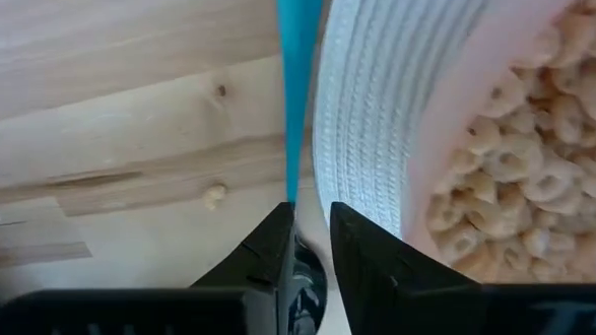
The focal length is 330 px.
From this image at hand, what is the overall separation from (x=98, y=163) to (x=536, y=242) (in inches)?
7.88

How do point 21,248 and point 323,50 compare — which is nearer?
point 323,50

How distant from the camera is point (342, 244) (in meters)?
0.09

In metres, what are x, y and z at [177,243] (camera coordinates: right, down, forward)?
(-0.067, 0.042, 0.181)

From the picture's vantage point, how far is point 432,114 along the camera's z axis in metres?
0.13

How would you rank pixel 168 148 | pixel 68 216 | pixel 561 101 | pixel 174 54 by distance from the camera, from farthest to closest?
pixel 68 216, pixel 168 148, pixel 174 54, pixel 561 101

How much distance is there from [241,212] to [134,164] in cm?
5.8

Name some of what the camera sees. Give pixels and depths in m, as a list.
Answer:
- teal handle [293, 84]: 0.135 m

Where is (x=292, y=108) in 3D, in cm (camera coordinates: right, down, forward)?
(-0.2, -2.5, 14.1)

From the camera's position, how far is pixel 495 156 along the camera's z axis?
12.1cm

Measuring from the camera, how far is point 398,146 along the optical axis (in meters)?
0.13

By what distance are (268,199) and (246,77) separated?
61mm

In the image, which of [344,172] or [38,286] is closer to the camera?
[344,172]

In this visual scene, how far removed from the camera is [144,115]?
0.15 metres

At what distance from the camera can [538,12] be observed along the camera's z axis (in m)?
0.11

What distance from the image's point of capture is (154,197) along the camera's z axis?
0.549 feet

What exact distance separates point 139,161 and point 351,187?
102 mm

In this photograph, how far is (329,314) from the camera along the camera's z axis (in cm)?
20.0
